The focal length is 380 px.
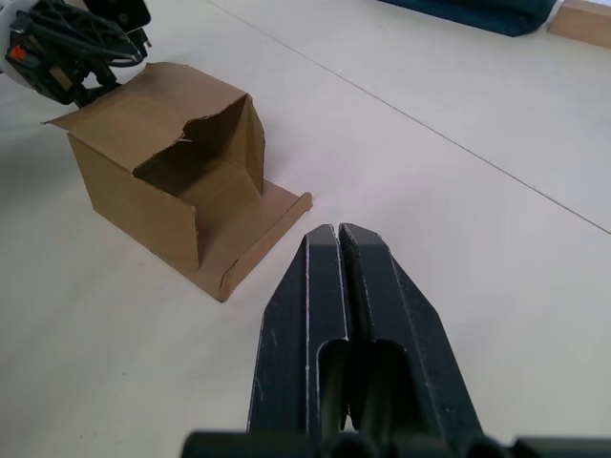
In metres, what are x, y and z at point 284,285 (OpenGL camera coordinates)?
(-0.004, -0.011, -0.071)

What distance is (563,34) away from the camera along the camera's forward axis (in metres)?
0.491

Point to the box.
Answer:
(163, 191)

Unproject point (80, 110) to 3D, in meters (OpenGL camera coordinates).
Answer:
(-0.150, 0.078, -0.250)

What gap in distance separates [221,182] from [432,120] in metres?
0.212

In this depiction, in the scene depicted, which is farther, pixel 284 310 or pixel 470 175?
pixel 470 175

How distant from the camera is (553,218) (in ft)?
0.908

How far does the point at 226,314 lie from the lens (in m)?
0.225

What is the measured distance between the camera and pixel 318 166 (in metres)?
0.314

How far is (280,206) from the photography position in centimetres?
28.1

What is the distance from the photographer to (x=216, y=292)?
231 millimetres

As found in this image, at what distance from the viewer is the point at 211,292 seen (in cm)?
23.3

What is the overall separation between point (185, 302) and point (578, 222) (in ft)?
0.930

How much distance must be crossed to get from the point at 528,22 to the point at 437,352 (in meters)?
0.586

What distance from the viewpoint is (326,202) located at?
28.7 cm

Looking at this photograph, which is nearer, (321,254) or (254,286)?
(321,254)

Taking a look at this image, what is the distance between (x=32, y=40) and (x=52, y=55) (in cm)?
1.2

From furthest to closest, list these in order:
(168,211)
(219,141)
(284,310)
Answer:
1. (219,141)
2. (168,211)
3. (284,310)
